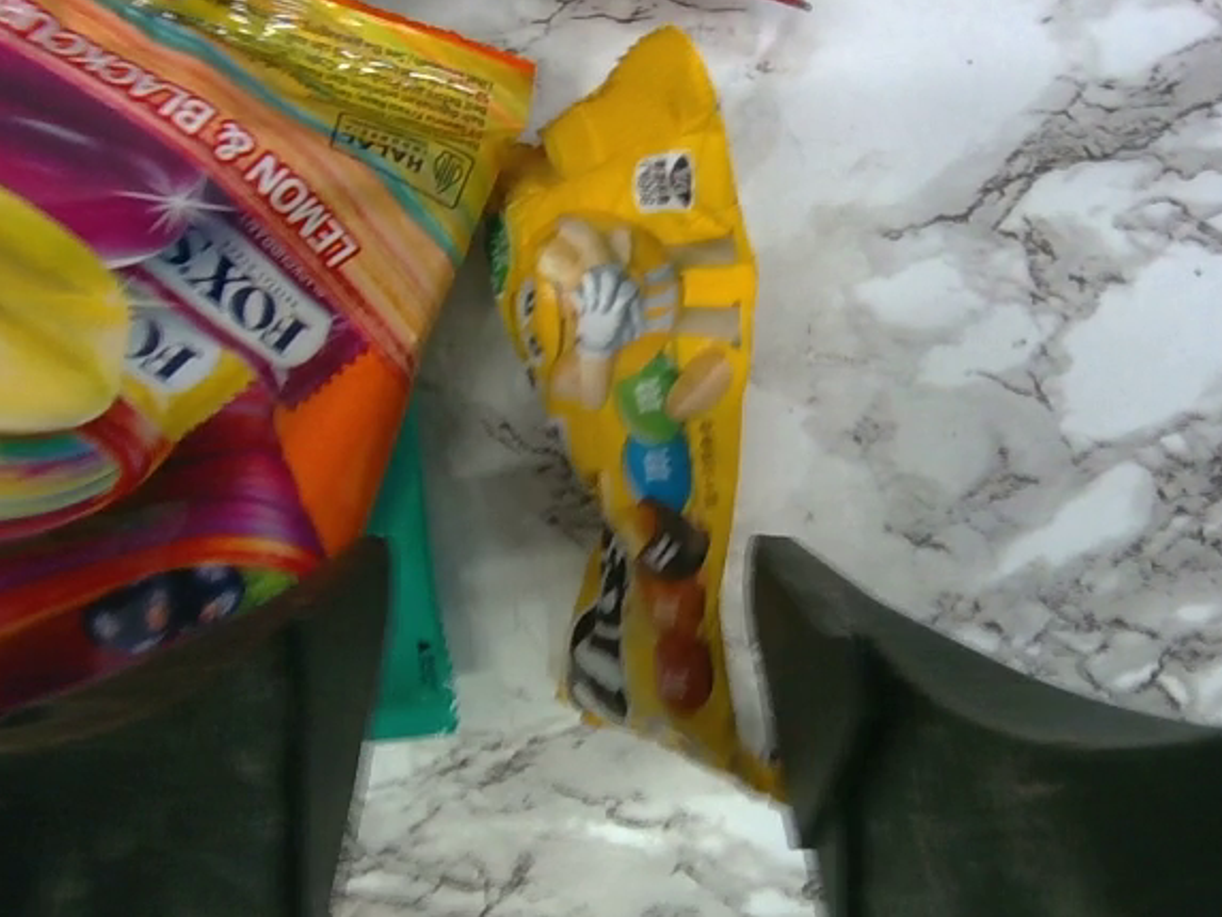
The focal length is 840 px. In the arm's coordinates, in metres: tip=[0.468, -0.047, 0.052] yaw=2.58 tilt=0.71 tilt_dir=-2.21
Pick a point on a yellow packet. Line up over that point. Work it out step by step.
Yellow packet: at (621, 252)
Where the gripper would land: (565, 509)
Gap right in the picture: about 0.008 m
Gap up in the picture: about 0.051 m
Picture right, in the arm's axes = (cos(yaw), sin(yaw)) = (cos(2.58), sin(2.58)) = (-0.846, 0.533)
Picture up, in the arm's axes = (-sin(yaw), cos(yaw)) = (-0.533, -0.846)
Move = gap right * picture right + gap up * picture up = 0.008 * (-0.846, 0.533) + 0.051 * (-0.533, -0.846) = (-0.034, -0.039) m
Goal = tip + move = (0.468, -0.047) + (-0.034, -0.039) = (0.434, -0.086) m
Distance to move = sqrt((-0.034)^2 + (-0.039)^2) = 0.052 m
Lined up already (within 0.02 m)? 0.052 >= 0.02, so no
